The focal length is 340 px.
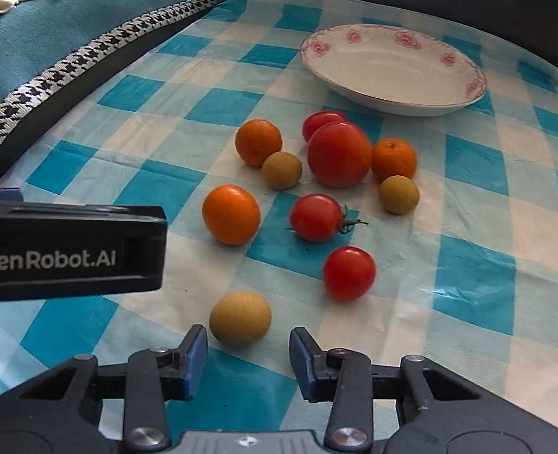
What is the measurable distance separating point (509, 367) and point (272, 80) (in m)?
0.312

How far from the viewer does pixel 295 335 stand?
12.6 cm

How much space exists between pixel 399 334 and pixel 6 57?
36.9cm

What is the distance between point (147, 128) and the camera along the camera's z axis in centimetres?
28.3

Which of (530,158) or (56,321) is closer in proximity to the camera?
(56,321)

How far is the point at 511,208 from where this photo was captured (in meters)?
0.210

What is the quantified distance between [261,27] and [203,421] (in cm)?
45.2

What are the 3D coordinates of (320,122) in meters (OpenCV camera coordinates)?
(0.031, -0.076, 0.243)

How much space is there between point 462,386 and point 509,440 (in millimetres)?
24

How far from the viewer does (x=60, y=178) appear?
250 mm

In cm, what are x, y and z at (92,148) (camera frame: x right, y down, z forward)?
(-16.4, -7.4, 27.1)

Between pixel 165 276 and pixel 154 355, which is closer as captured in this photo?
pixel 154 355

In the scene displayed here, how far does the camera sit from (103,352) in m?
0.164

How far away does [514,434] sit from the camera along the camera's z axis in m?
0.048

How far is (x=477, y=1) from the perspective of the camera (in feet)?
1.035

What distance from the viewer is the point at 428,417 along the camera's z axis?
59 mm

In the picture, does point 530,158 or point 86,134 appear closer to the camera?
point 530,158

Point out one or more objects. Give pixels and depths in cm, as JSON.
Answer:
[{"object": "large tomato", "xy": [339, 155], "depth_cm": 21.0}, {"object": "white flowered plate", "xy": [471, 94], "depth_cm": 26.0}, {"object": "tan round fruit", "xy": [240, 318], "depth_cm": 14.8}]
